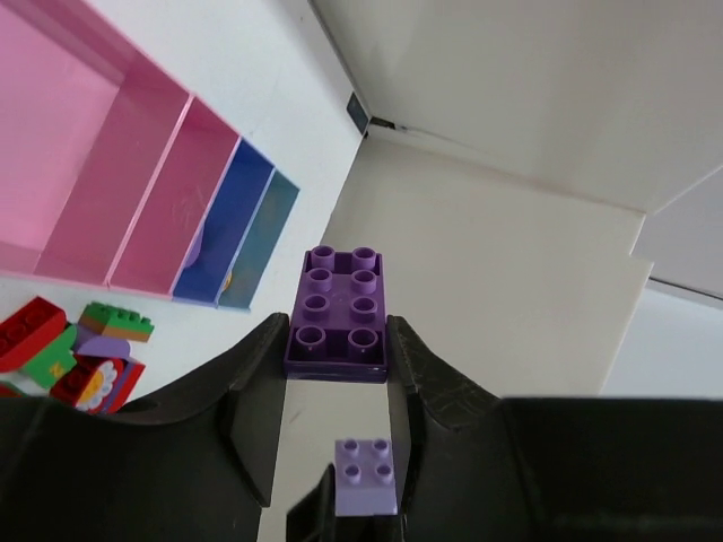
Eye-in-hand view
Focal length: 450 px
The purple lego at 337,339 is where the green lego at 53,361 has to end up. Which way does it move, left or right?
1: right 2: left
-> 1
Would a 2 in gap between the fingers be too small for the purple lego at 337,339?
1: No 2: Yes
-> 1
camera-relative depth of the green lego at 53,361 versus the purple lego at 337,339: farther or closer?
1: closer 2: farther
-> 2
